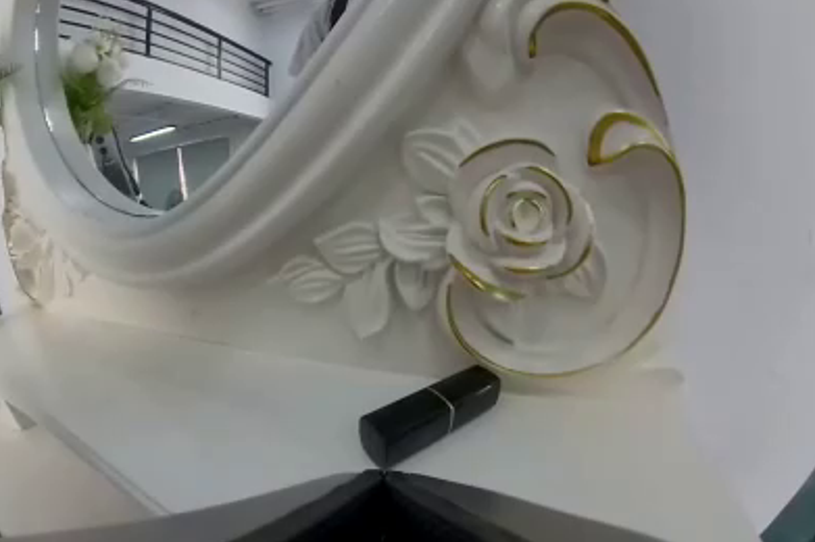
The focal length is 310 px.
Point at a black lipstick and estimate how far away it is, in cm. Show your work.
Location: (430, 413)
Edge pixels: (419, 390), (443, 438)
Apparent size = √((443 − 419)² + (438 − 390)²) = 54 px
Physical size ≈ 2.5 cm
Depth = focal length × physical size ÷ apparent size = 310 × 2.5 ÷ 54 = 14.4 cm
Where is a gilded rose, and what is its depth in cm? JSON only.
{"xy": [528, 219], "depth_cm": 11.7}
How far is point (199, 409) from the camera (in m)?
0.15
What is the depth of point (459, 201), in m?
0.13
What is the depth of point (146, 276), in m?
0.19
